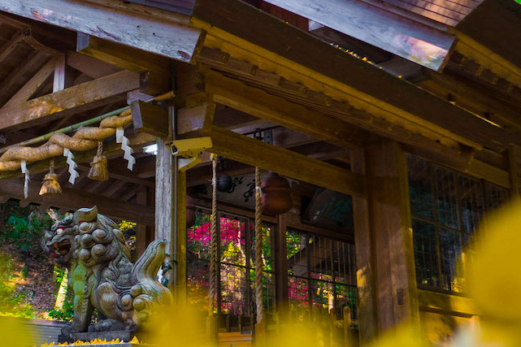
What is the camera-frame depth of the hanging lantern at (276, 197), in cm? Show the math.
Opposite edges: (273, 172), (274, 216)
Actual size across the line of sight ≈ 39.8 cm
Apparent size = √((274 - 273)² + (216 - 172)²) = 44 px
Focal length ≈ 740 px
Depth = focal length × actual size / apparent size = 740 × 39.8 / 44 = 669.4 cm
